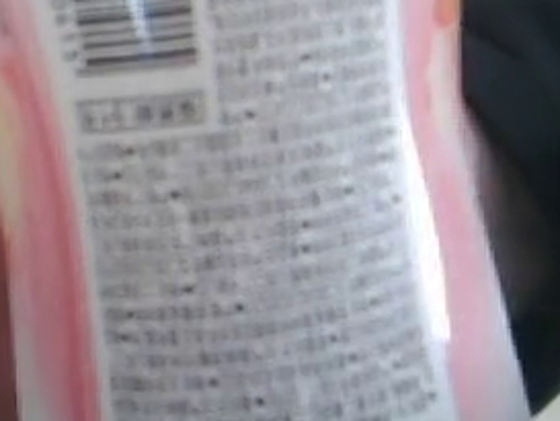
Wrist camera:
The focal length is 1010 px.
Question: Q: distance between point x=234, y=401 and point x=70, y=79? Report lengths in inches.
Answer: Somewhere around 1.2 inches.

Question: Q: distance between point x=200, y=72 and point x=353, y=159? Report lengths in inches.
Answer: Somewhere around 0.6 inches.

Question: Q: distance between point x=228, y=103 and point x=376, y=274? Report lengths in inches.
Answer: Somewhere around 0.8 inches.

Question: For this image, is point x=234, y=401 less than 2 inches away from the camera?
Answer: no

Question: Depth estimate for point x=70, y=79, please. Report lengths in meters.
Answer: 0.085 meters.

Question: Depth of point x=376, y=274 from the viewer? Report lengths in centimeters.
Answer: Close to 9.3 centimeters.

